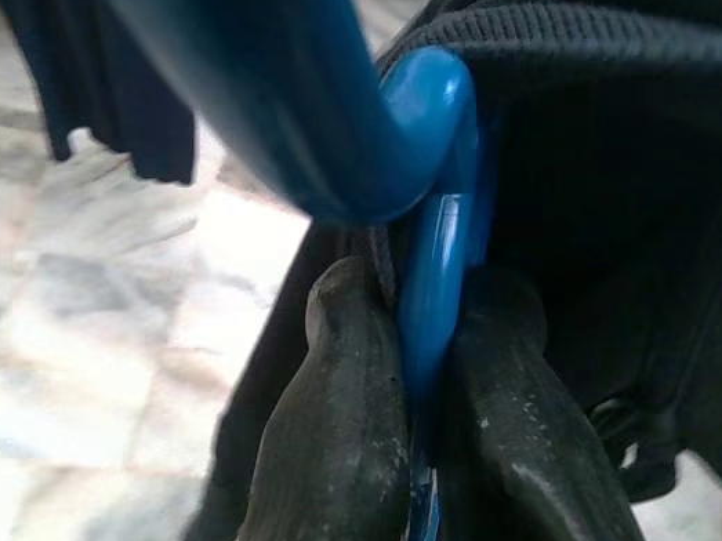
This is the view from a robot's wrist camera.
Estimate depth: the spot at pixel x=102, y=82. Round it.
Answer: About 31 inches.
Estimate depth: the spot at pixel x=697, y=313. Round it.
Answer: About 4 inches.
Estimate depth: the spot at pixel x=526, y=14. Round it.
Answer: About 3 inches.
